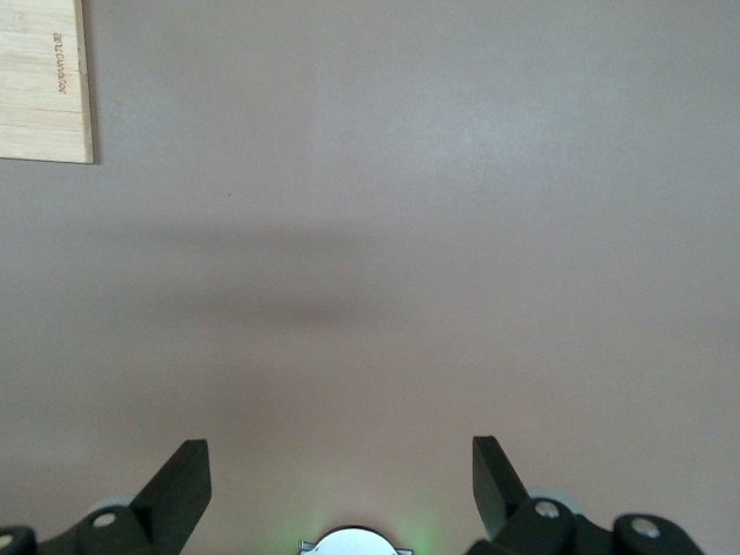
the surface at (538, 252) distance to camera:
60.7 centimeters
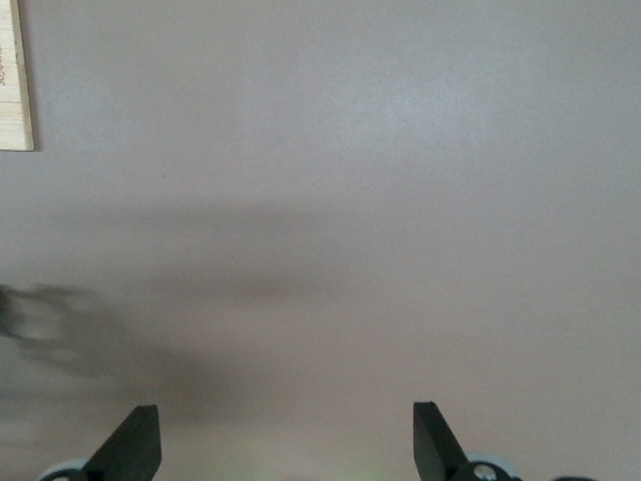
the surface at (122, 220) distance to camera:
62.2 centimeters
